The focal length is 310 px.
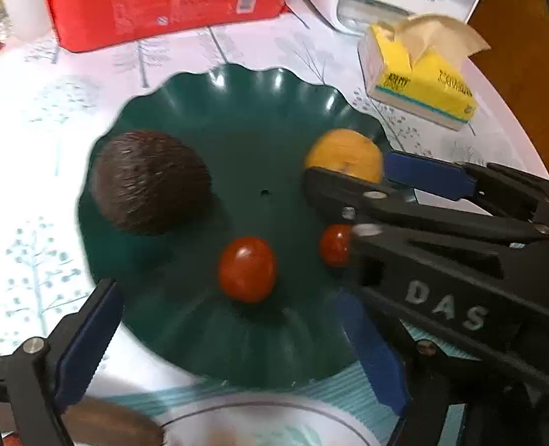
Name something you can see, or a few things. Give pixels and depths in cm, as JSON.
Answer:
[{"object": "tomato", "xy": [247, 269], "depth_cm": 16.0}, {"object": "avocado", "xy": [149, 181], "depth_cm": 14.4}]

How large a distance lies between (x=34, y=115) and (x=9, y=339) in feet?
0.640

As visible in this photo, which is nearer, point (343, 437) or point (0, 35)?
point (343, 437)

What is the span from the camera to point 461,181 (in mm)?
136

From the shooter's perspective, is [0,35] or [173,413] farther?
[0,35]

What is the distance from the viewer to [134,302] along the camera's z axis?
14.9 cm

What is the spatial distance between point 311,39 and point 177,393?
381 millimetres

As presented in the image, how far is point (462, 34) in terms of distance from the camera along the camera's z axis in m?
0.238

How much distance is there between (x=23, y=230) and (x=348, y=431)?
0.263 metres

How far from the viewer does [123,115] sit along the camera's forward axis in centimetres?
18.6

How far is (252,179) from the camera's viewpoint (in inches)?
8.33

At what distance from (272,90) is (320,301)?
0.173m

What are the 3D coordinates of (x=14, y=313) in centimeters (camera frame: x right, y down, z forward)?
(-16.5, 6.4, 13.7)

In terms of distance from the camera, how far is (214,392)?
6.17 inches

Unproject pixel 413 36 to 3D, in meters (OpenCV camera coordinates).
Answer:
(0.152, -0.185, 0.246)

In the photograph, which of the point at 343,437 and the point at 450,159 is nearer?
the point at 343,437

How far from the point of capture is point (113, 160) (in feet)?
0.455

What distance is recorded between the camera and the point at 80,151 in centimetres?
19.5
